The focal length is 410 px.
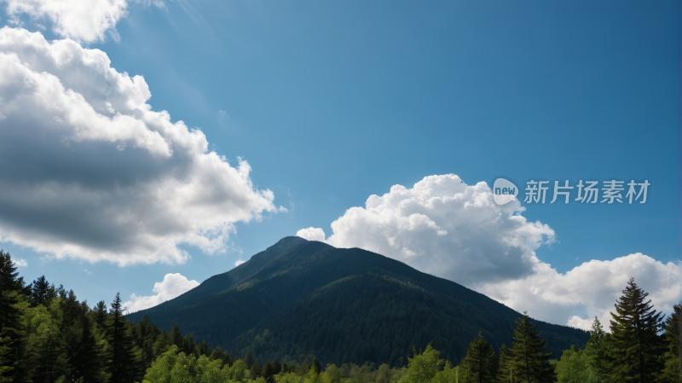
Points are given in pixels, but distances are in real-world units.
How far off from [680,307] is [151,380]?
78.1 meters

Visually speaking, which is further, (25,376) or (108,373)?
(108,373)

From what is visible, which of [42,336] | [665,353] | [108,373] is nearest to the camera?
[665,353]

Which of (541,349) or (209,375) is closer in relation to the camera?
(541,349)

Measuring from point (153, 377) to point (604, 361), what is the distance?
74518 millimetres

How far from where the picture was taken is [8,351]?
5112 centimetres

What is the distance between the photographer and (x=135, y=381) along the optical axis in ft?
253

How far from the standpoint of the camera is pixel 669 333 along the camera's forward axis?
2013 inches

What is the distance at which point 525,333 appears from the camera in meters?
63.3

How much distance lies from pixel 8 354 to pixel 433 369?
63.1 metres

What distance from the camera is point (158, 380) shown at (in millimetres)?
71125

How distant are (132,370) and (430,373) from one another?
173 ft

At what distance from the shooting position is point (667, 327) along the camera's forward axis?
52.0 metres

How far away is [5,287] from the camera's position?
70688 millimetres

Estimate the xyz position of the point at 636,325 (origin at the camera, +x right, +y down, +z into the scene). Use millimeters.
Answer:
(36874, 16708, 51438)

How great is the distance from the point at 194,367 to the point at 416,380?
3951cm

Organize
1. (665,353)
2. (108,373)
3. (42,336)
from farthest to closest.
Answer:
(108,373) → (42,336) → (665,353)

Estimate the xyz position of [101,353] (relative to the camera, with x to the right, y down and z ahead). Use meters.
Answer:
(-36.95, 24.94, 63.44)

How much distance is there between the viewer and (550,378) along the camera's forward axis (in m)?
60.9

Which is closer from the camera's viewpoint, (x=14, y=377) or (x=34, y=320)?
(x=14, y=377)

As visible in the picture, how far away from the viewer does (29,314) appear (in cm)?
7356

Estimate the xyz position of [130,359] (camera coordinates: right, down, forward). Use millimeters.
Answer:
(-37411, 29778, 73062)

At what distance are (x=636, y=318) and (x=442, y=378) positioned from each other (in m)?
32.5
